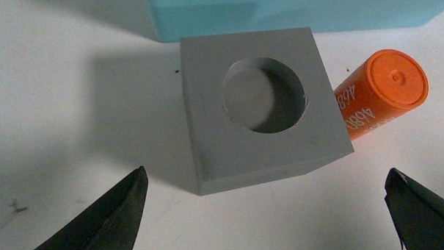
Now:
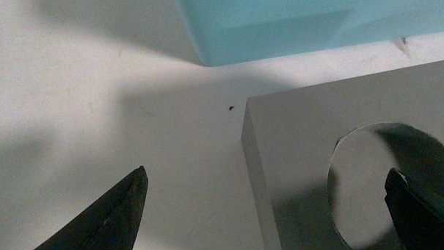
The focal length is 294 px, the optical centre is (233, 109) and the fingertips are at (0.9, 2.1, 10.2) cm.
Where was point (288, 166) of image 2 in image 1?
[200, 75]
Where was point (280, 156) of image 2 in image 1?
[196, 69]
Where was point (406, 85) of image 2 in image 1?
[275, 38]
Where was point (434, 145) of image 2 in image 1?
[289, 71]
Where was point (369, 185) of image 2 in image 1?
[254, 98]
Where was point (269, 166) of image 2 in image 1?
[190, 75]
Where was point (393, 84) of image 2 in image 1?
[267, 37]
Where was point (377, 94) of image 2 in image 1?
[257, 42]
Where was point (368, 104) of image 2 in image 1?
[252, 47]
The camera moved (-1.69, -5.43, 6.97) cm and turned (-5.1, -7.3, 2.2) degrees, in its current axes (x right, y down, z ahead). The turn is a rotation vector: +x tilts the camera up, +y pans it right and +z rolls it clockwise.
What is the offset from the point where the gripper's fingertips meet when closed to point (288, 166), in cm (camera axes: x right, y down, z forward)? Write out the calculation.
Same point in image 1: (200, 75)
Lens distortion: small
With the camera's turn undone = (200, 75) rotated by (5.1, 7.3, -2.2) degrees = (236, 49)
Disparity in y = 49 − 166 = -117 px
Pixels from centre = 49 − 109 = -60 px
Depth = (focal length × move down − pixels from centre × move ahead) ÷ disparity = (294 × (-5.43) − (-60) × 6.97) ÷ (-117) = (-1596.42 − (-418.2)) ÷ (-117) = -1178.22 ÷ (-117) = 10.1 cm
Right of the camera = (x − centre x) × depth ÷ focal length = (288 − 233) × 10.1 ÷ 294 = 1.9 cm
Down from the camera = (y − centre y) × depth ÷ focal length = (166 − 109) × 10.1 ÷ 294 = 2.0 cm
From the fingertips = (right, down, depth) − fingertips = (1.9, 2.0, 10.1) − (0.9, 2.1, 10.2) = (1.0, -0.1, -0.1) cm
Between the fingers? yes
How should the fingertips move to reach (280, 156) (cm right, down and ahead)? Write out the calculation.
Same point in image 1: (196, 69)
Lens distortion: small
With the camera's turn undone = (196, 69) rotated by (5.1, 7.3, -2.2) degrees = (231, 43)
Disparity in y = 43 − 156 = -113 px
Pixels from centre = 43 − 109 = -66 px
Depth = (focal length × move down − pixels from centre × move ahead) ÷ disparity = (294 × (-5.43) − (-66) × 6.97) ÷ (-113) = (-1596.42 − (-460.02)) ÷ (-113) = -1136.4 ÷ (-113) = 10.1 cm
Right of the camera = (x − centre x) × depth ÷ focal length = (280 − 233) × 10.1 ÷ 294 = 1.6 cm
Down from the camera = (y − centre y) × depth ÷ focal length = (156 − 109) × 10.1 ÷ 294 = 1.6 cm
From the fingertips = (right, down, depth) − fingertips = (1.6, 1.6, 10.1) − (0.9, 2.1, 10.2) = (0.7, -0.5, -0.1) cm
Between the fingers? yes
